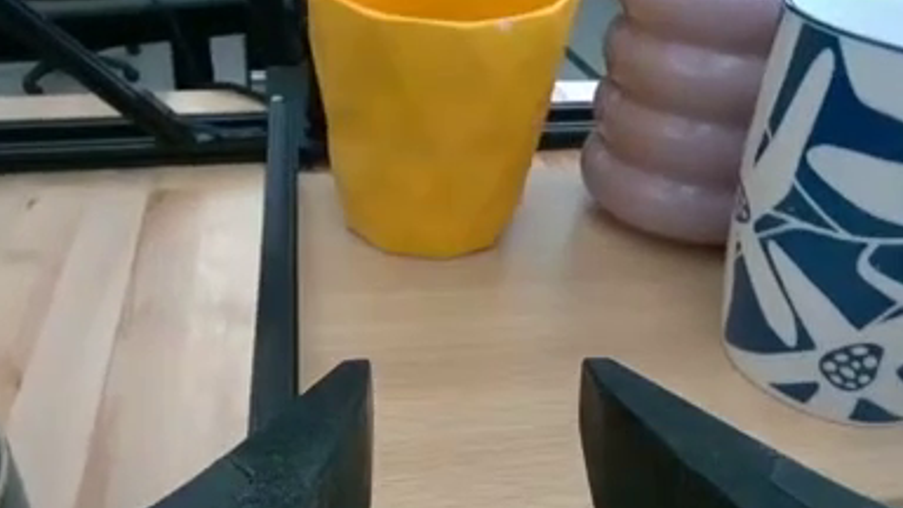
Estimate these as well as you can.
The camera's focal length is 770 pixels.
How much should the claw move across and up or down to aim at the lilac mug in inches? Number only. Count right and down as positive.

(3.4, -0.9)

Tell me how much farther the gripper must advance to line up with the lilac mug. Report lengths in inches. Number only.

6.6

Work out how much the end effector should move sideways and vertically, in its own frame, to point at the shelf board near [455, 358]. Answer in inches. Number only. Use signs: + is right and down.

(0.1, 2.3)

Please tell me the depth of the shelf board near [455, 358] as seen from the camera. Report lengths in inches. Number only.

9.5

